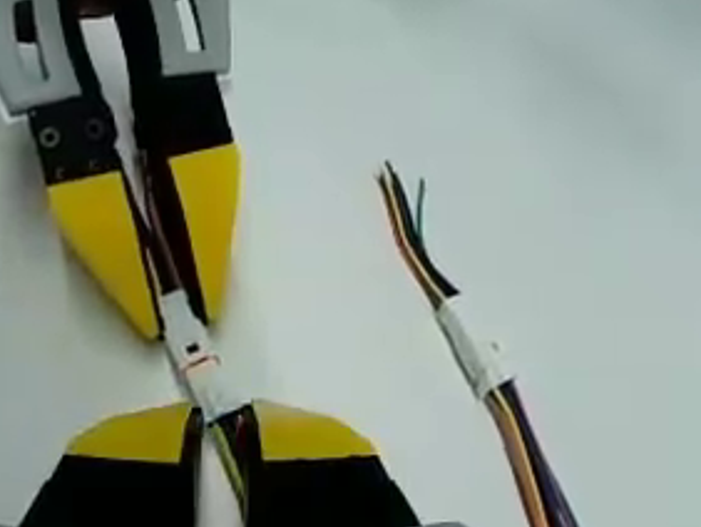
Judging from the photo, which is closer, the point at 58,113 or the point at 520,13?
the point at 58,113

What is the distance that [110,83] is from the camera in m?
0.216

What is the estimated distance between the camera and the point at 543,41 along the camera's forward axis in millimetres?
335

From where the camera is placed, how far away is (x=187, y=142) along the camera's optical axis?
0.444 feet

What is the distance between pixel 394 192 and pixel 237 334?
0.085 metres

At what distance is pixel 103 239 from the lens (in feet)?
0.405

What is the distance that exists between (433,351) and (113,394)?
0.096 meters

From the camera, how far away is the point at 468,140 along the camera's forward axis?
0.776 ft

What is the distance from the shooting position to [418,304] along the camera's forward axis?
0.569ft

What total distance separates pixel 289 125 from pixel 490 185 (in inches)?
3.59

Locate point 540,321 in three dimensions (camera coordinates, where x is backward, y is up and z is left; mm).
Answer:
(-179, -22, -69)

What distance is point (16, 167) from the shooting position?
0.569 feet

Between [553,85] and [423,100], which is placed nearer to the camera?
[423,100]

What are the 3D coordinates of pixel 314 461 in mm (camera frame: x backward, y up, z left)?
(-97, -39, 5)

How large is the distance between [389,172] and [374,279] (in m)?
0.052

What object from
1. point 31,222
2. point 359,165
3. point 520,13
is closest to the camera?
point 31,222

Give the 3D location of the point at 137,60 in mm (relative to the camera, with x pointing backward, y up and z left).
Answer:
(-136, 60, 61)

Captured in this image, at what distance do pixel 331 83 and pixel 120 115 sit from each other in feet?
0.340

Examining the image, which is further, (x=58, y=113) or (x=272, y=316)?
(x=272, y=316)

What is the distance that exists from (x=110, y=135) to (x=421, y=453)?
12.2 cm

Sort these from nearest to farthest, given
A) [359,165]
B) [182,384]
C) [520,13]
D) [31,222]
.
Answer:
[182,384] < [31,222] < [359,165] < [520,13]

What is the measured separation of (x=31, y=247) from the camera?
15.3 cm

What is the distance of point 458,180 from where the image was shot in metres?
0.218
